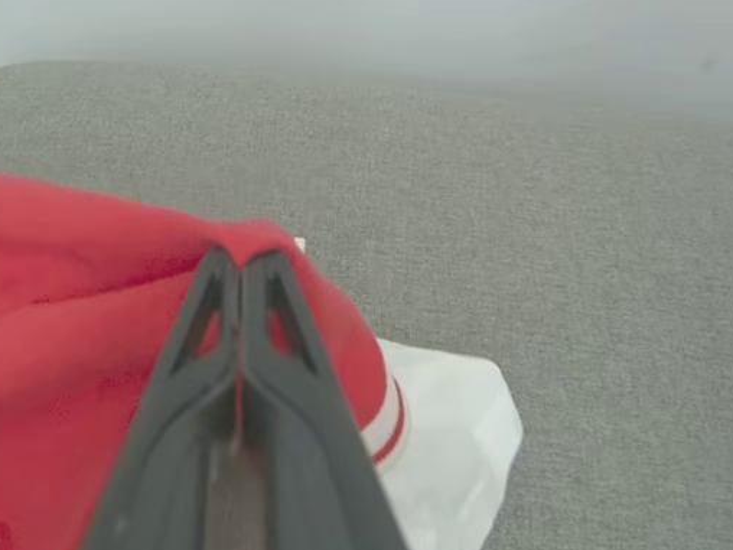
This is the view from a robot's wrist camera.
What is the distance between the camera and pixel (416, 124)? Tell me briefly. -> Close to 363 mm.
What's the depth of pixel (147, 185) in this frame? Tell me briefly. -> The depth is 325 mm.
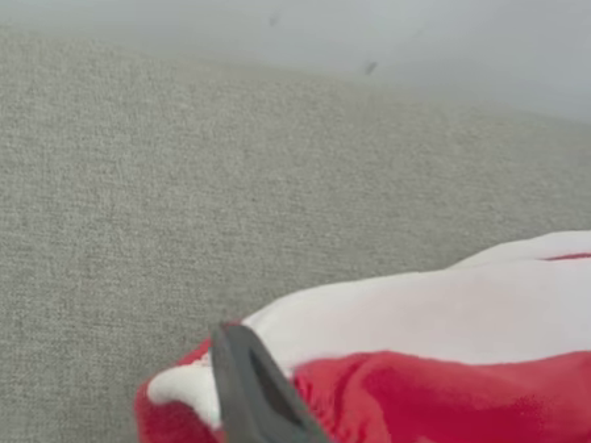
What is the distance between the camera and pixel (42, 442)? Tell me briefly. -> Close to 143 mm.
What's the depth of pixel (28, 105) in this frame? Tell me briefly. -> The depth is 221 mm.
